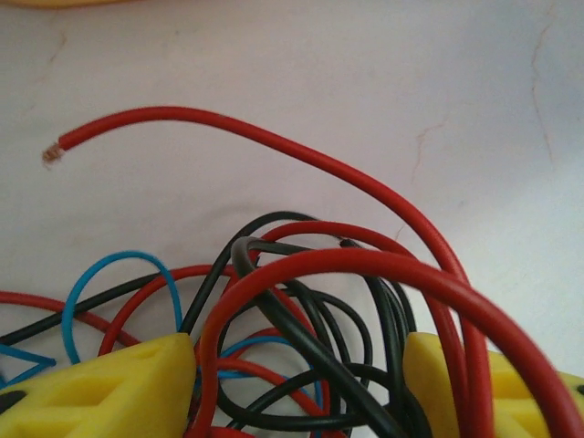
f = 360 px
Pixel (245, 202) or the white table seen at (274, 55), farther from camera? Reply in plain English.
The white table seen at (274, 55) lies farther out.
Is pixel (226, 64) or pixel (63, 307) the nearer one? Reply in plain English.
That's pixel (63, 307).
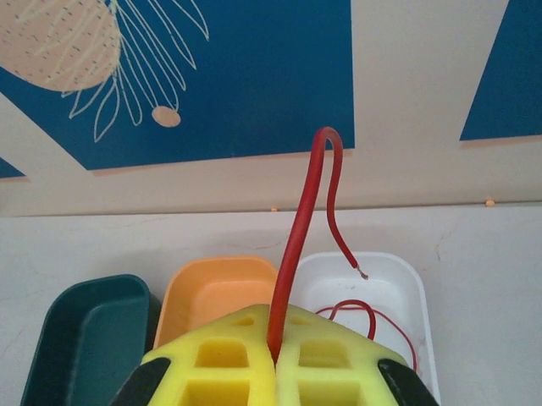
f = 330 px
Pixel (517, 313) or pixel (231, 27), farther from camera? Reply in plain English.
Pixel (517, 313) lies farther out.
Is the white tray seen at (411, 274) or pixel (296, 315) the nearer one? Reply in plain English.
That's pixel (296, 315).
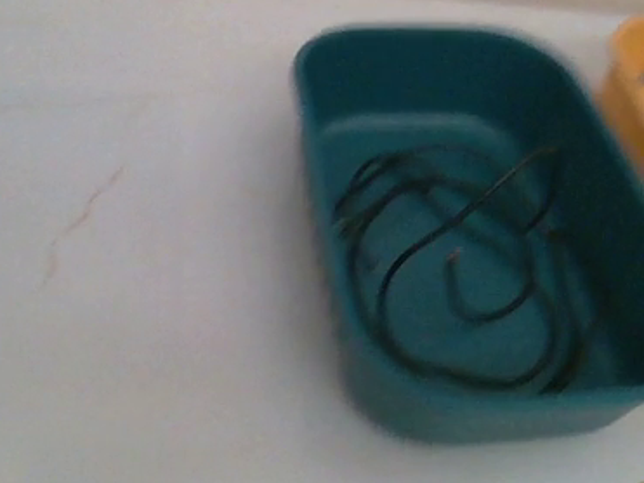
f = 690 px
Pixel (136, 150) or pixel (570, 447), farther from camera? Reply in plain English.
Pixel (136, 150) lies farther out.
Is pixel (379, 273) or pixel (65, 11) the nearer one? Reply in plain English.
That's pixel (379, 273).
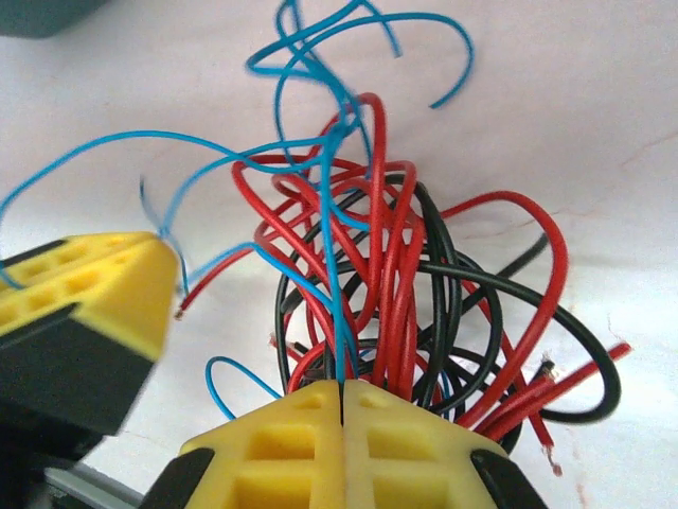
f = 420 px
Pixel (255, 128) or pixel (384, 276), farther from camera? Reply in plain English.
Pixel (255, 128) lies farther out.
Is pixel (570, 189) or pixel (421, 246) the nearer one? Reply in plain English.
That's pixel (421, 246).
